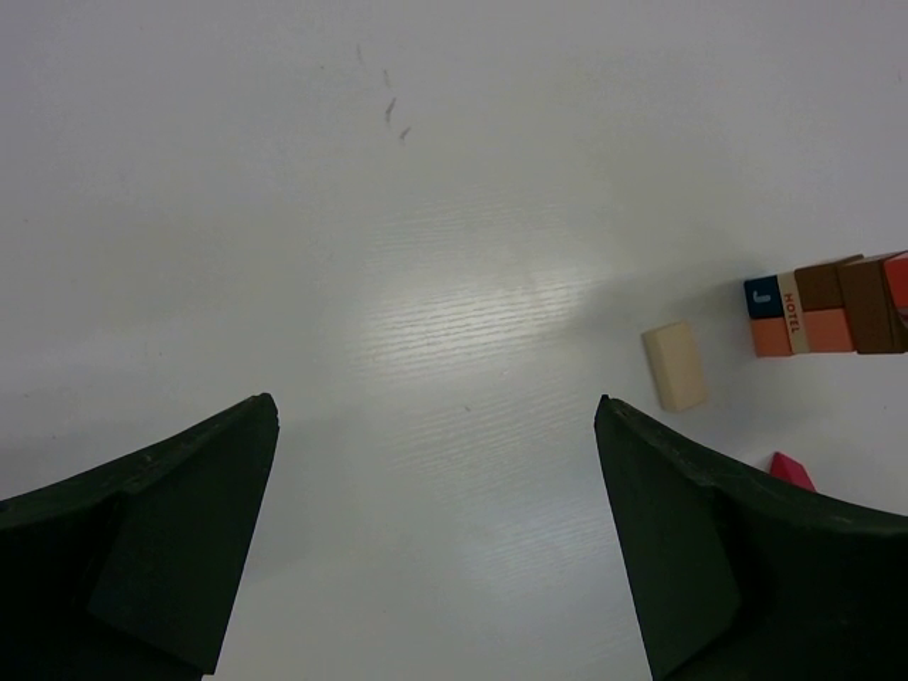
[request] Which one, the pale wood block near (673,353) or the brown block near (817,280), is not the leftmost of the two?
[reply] the brown block
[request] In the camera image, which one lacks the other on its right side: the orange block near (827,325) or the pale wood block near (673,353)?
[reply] the orange block
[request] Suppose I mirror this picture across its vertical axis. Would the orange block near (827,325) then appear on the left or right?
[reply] left
